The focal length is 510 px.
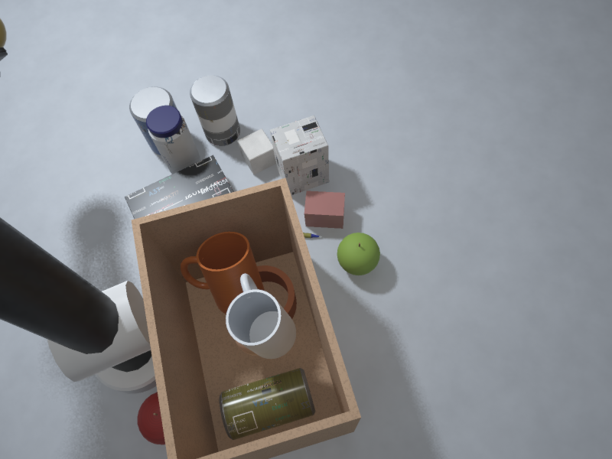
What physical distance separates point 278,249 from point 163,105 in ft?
1.02

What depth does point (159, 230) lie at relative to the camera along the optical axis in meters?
0.66

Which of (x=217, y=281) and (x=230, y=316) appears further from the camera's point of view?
(x=217, y=281)

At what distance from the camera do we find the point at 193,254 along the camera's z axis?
0.75 metres

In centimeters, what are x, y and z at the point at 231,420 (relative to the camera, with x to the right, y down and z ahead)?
(-9.9, 25.2, 67.3)

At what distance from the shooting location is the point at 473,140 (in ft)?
3.02

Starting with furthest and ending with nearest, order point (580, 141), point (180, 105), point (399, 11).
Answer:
point (399, 11) → point (180, 105) → point (580, 141)

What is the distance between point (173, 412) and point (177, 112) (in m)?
0.47

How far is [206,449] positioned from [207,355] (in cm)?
15.6

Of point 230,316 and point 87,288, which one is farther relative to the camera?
point 230,316

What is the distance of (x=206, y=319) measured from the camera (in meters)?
0.80

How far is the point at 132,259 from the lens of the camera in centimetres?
85.3

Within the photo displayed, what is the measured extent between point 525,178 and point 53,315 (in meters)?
0.75

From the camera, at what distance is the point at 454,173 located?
2.928 feet

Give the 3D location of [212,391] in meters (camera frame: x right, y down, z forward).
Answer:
(-0.139, 0.239, 0.752)

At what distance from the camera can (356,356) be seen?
76.6 cm

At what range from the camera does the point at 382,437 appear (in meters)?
0.72
